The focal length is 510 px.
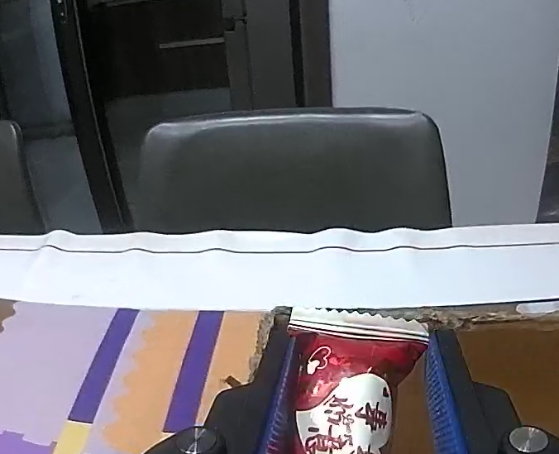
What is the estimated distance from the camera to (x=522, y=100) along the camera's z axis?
1192 mm

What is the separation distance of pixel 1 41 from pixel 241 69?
31.71 inches

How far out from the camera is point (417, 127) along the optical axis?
56.0 cm

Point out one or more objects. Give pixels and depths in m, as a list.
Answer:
- white heart (345, 431): 0.097 m

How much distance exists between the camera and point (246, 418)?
0.273ft

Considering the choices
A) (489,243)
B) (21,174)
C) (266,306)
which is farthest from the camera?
(21,174)

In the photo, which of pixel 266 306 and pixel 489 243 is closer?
pixel 266 306

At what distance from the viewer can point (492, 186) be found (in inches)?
52.72

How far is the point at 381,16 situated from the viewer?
1.130m

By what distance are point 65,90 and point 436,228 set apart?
1320 mm

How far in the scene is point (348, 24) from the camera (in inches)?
45.31

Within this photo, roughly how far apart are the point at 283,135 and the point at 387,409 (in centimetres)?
51.0

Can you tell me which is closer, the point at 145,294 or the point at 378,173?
the point at 145,294

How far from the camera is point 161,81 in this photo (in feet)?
10.753

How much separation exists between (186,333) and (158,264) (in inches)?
4.75

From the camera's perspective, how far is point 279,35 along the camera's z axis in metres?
1.309

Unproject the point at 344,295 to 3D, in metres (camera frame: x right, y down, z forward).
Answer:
(0.060, 0.065, 0.474)

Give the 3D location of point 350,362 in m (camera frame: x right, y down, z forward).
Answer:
(0.015, 0.030, 0.109)
